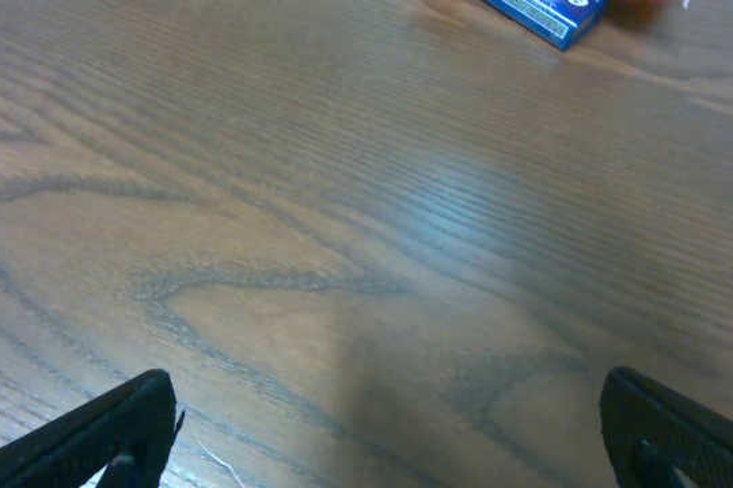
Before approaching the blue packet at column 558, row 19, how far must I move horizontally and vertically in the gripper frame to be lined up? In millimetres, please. Go 102 millimeters right and 84 millimeters up.
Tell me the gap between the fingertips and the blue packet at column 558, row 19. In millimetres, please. 254 millimeters, roughly.
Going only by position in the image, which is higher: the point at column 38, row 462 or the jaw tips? In the image, the jaw tips appear higher than the point at column 38, row 462.
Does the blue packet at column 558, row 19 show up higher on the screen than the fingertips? Yes.
